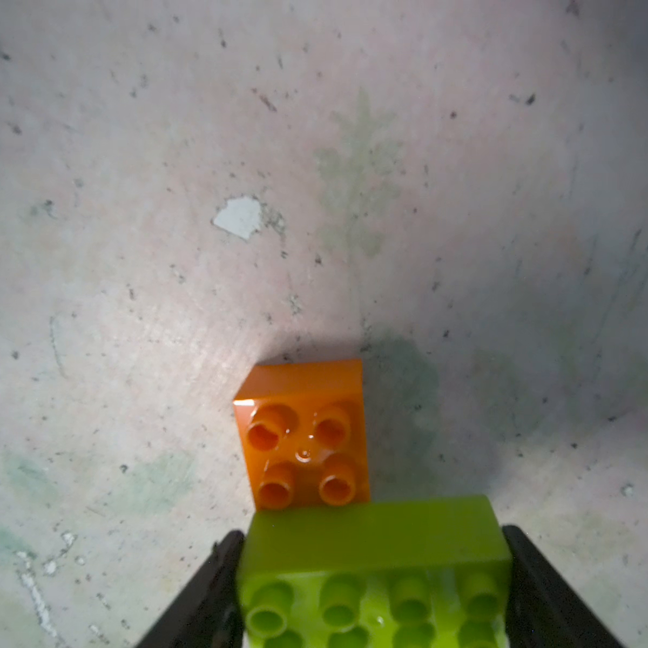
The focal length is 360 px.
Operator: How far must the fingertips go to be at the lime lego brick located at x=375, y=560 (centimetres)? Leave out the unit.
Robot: 2.3
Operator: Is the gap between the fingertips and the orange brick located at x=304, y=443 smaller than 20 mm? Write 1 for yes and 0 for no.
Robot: 0
